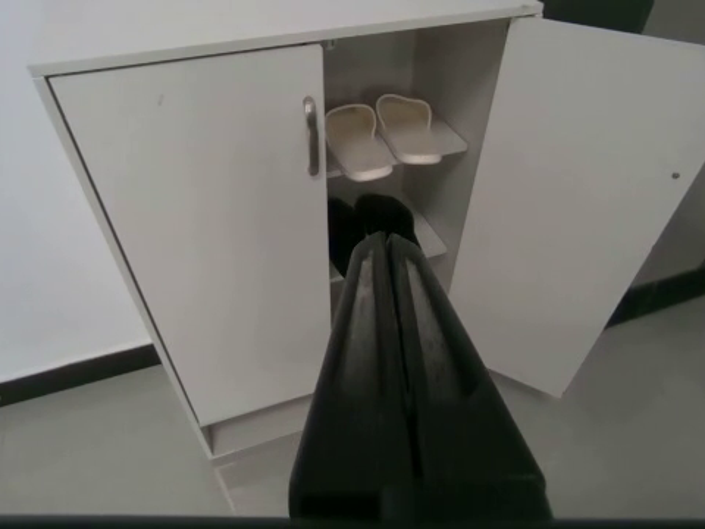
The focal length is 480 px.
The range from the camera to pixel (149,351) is 39.1 inches.
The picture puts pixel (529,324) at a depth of 30.3 inches.
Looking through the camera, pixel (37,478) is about 34.1 inches away.
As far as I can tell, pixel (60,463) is 34.7 inches from the camera.
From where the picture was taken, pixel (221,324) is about 25.0 inches away.
